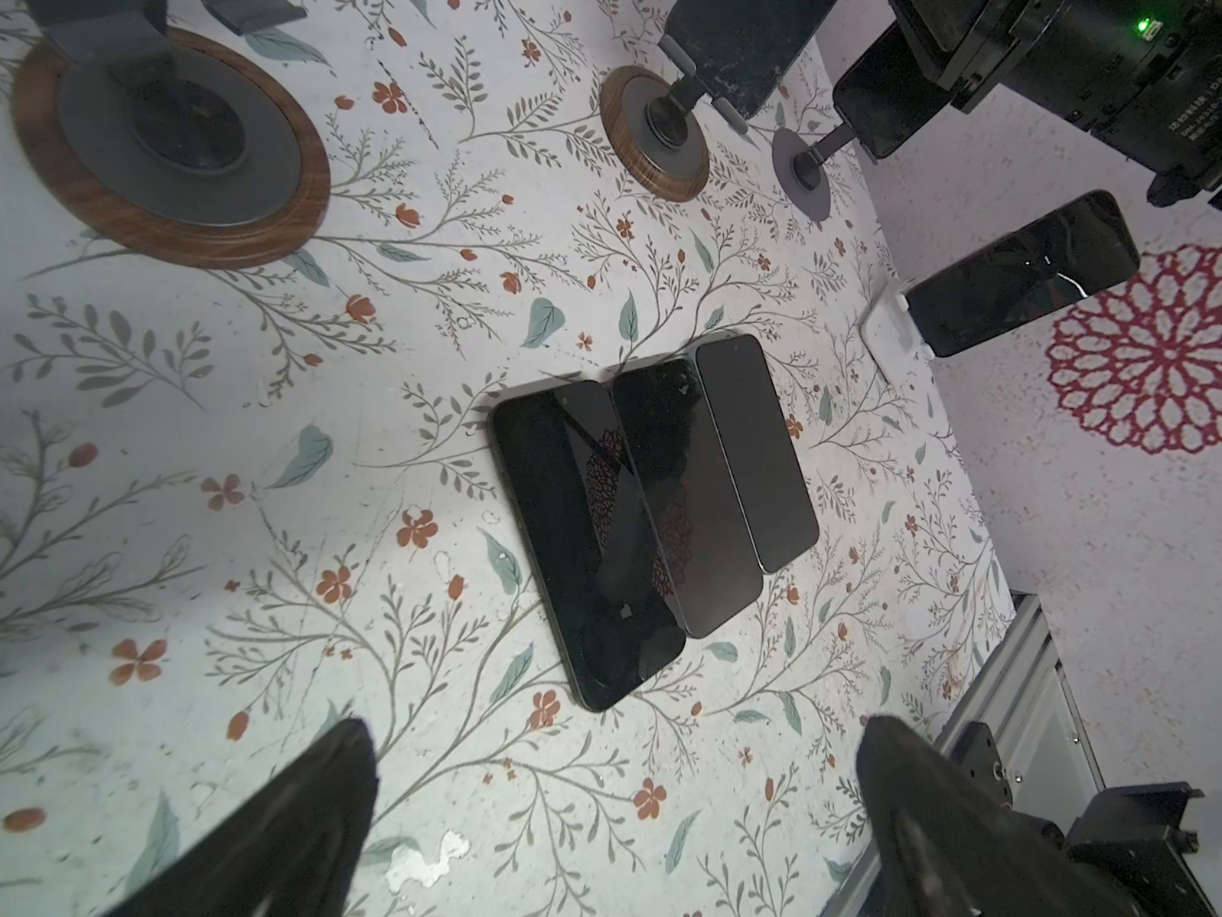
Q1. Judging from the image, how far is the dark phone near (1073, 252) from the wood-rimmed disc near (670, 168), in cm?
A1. 32 centimetres.

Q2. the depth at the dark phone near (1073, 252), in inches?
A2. 15 inches.

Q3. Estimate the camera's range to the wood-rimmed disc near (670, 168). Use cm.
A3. 35 centimetres.

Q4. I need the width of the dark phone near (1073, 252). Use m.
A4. 0.07 metres.

